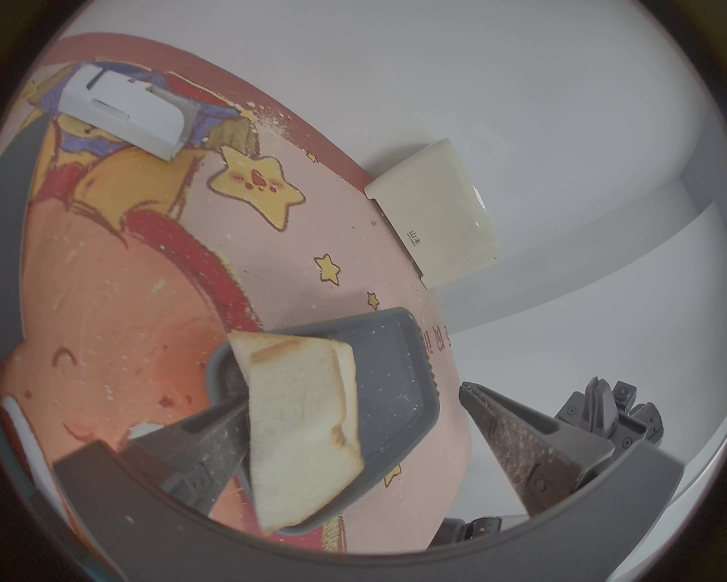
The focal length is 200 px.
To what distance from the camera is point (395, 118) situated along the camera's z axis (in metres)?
0.248

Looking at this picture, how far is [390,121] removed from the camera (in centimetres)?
25.0

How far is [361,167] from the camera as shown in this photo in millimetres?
307

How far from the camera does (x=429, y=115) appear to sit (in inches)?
9.87

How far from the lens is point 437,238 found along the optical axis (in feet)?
1.021

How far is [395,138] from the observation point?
0.903ft

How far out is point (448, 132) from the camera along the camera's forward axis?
28.1 cm

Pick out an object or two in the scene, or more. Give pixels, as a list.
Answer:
- plate [393, 371]
- small white box [128, 114]
